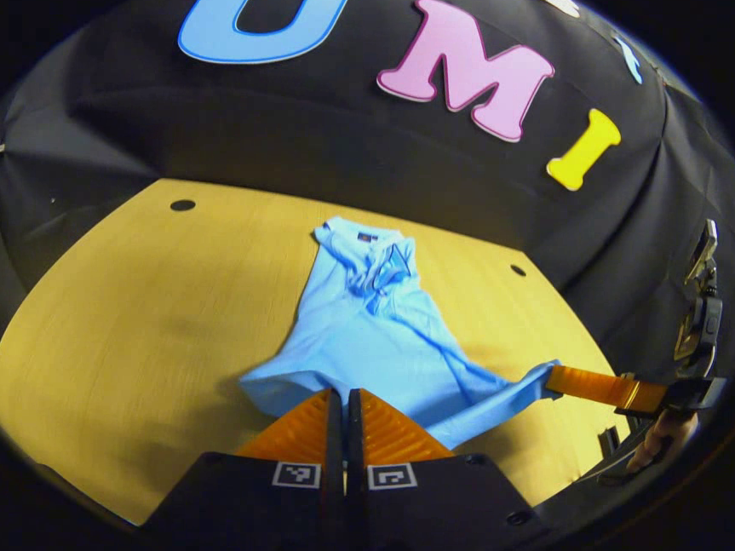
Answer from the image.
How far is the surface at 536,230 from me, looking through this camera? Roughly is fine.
The depth is 68 centimetres.
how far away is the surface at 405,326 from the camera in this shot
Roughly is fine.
35 centimetres, roughly.
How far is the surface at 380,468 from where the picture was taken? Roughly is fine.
The camera is 6 centimetres from the surface at 380,468.
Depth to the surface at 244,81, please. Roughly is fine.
33 centimetres.
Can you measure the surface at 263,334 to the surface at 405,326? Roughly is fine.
About 18 centimetres.
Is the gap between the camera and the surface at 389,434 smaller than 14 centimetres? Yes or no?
Yes.
